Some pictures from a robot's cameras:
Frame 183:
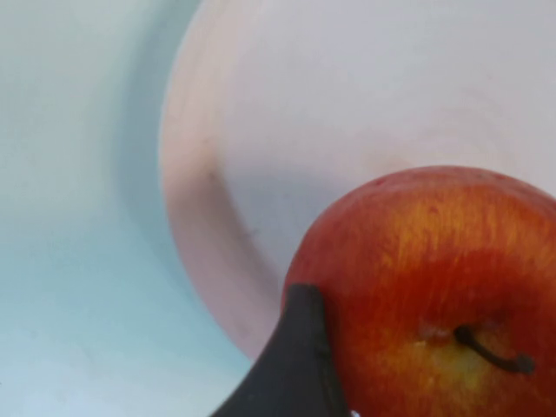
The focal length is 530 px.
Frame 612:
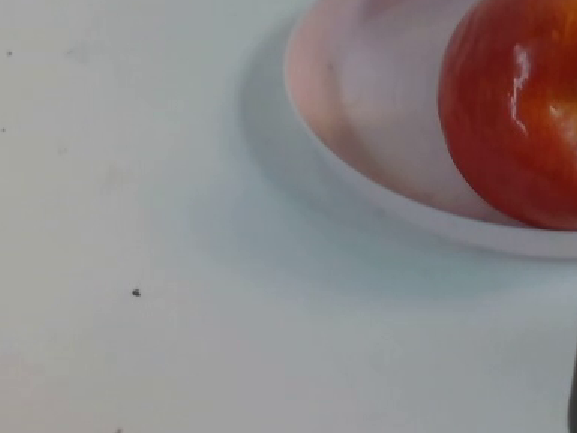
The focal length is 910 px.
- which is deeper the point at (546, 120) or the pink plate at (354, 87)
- The pink plate at (354, 87).
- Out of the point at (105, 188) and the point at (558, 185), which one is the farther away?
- The point at (105, 188).
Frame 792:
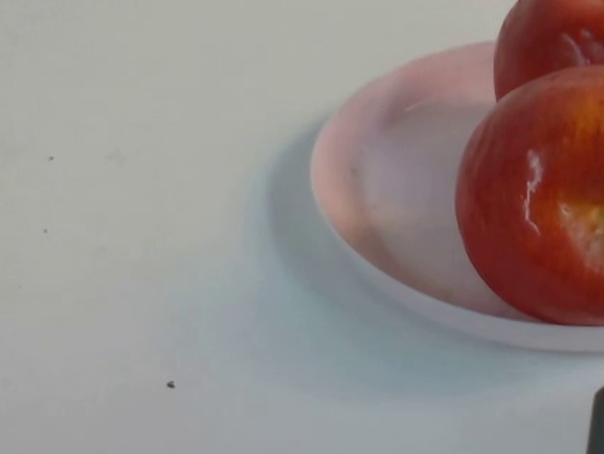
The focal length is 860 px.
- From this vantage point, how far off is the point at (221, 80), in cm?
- 43.4 centimeters.
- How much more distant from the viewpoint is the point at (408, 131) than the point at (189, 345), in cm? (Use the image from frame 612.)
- 6.0 centimeters.
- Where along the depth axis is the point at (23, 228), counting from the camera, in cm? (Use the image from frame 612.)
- 30.7 centimeters.
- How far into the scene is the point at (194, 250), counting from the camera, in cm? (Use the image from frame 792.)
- 33.2 centimeters.
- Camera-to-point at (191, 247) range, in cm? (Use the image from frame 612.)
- 29.5 centimeters.
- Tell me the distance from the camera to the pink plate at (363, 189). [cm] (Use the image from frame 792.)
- 34.9 centimeters.
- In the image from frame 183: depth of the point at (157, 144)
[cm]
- 20.2 centimeters.
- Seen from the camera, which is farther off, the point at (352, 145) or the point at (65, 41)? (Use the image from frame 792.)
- The point at (65, 41).
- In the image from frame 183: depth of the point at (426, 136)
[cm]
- 18.5 centimeters.
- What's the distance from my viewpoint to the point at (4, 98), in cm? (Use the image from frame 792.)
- 43.5 centimeters.
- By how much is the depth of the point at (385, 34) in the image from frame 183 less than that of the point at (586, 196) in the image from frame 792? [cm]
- 6.5 centimeters.
